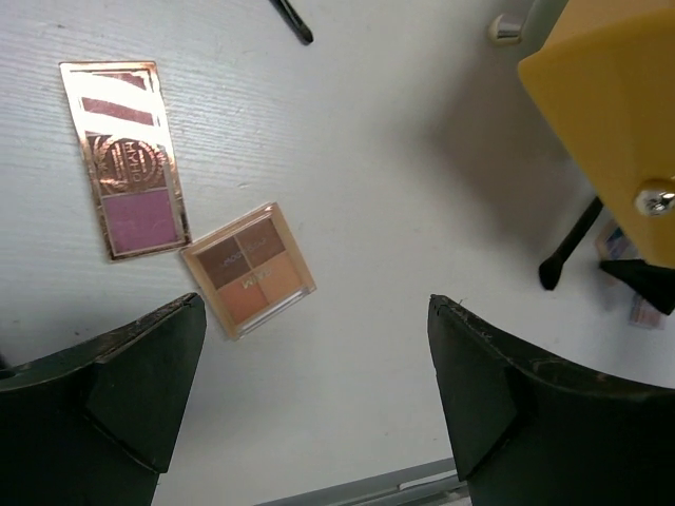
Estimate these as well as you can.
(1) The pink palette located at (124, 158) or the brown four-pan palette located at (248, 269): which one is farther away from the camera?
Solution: the brown four-pan palette
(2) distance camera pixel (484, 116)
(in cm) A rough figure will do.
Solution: ~36 centimeters
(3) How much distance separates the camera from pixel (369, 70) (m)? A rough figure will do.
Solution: ~0.30 meters
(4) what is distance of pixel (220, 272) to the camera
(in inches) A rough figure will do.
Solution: ~10 inches
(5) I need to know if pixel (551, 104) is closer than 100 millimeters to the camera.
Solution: no
